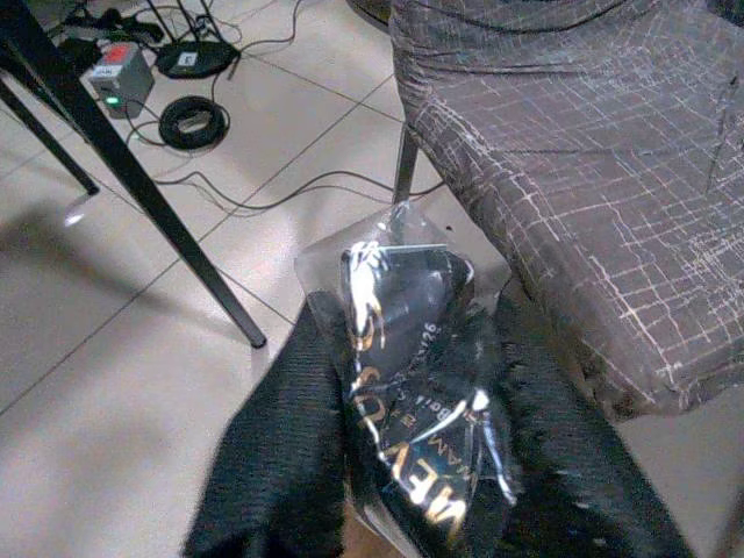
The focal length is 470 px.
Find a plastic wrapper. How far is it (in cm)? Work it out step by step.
Pixel: (399, 305)
Endpoints: (344, 404), (500, 366)
Apparent span = √((500 - 344)² + (404 - 366)²) = 161 px
True span ≈ 2.4 cm
Depth = focal length × true span / apparent span = 470 × 2.4 / 161 = 7.0 cm
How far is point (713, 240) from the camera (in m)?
0.362
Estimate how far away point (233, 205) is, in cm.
96.7
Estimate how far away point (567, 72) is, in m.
0.497
